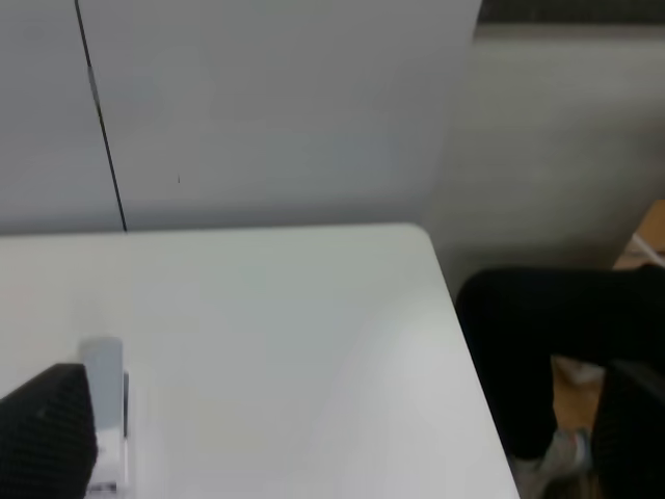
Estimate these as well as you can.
From pixel (x=387, y=437), how far is pixel (x=519, y=269)?
[A] 1.020m
[B] 0.502m
B
Determine whether pixel (x=519, y=269) is positioned at a distance of less than 1.3m from the camera.
[A] Yes
[B] No
A
I need the actual distance from pixel (x=325, y=215) to pixel (x=641, y=52), not the on-screen one.
[A] 0.477m
[B] 0.783m
A
Does pixel (x=396, y=235) appear closer to the camera than pixel (x=243, y=465) in this picture?
[A] Yes
[B] No
B
I'm trying to tell which is farther from the camera, pixel (x=407, y=338) or pixel (x=325, y=215).
[A] pixel (x=325, y=215)
[B] pixel (x=407, y=338)
A
Report the depth value at pixel (x=641, y=52).
[A] 0.398m
[B] 0.187m
[C] 0.849m
C
Tell me the distance from the camera to pixel (x=387, y=437).
[A] 0.119m
[B] 0.358m
[C] 0.206m
[D] 0.620m
D
